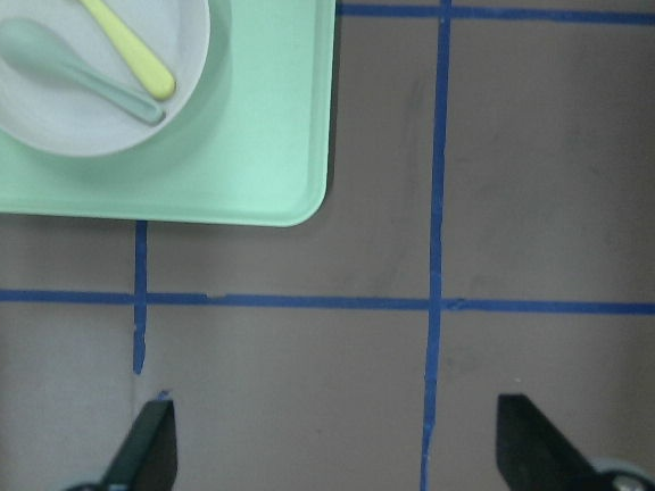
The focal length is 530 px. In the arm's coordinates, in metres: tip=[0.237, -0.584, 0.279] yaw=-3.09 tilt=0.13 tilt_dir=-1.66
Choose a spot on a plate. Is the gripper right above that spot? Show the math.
Plate: pixel (165, 3)
Going straight down, the gripper lands at: (305, 298)
Error right in the image ≈ -0.106 m
Error up in the image ≈ 0.238 m
Image right, in the arm's axes = (cos(yaw), sin(yaw)) = (cos(-3.09), sin(-3.09)) = (-0.999, -0.052)
Image up, in the arm's axes = (-sin(yaw), cos(yaw)) = (0.052, -0.999)
Move = error right · image right + error up · image up = -0.106 · (-0.999, -0.052) + 0.238 · (0.052, -0.999) = (0.118, -0.232) m
Goal = tip + move = (0.237, -0.584) + (0.118, -0.232) = (0.355, -0.816) m
Distance to move = √(0.118² + (-0.232)²) = 0.260 m
Lined up (within 0.02 m)? 0.260 ≥ 0.02, so no
